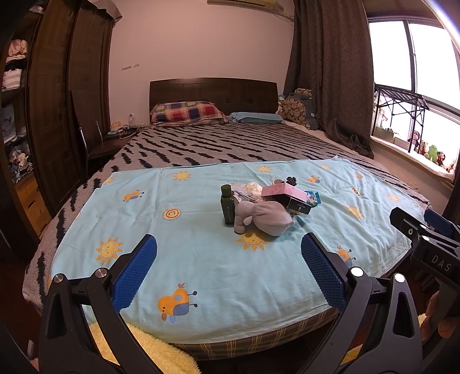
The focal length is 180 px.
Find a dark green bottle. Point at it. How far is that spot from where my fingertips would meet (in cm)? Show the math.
Where the fingertips would meet: at (230, 232), depth ~ 13.1 cm
Dark green bottle: at (227, 203), depth ~ 34.5 cm
Ahead = object depth - fingertip depth = 34.5 - 13.1 = 21.4 cm
Right of the fingertips ~ -0.5 cm
Down from the fingertips ~ -0.1 cm
Distance = sqrt(ahead**2 + right**2 + down**2) = sqrt(21.4**2 + (-0.5)**2 + (-0.1)**2) = 21.4 cm
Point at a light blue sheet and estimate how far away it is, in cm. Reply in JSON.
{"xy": [251, 291], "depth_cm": 22.5}
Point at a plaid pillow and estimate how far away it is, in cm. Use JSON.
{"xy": [184, 112], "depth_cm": 142.2}
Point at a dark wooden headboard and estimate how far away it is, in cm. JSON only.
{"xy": [230, 94], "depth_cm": 178.9}
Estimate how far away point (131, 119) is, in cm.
164.1
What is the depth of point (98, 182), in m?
0.504
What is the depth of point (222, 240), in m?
0.319
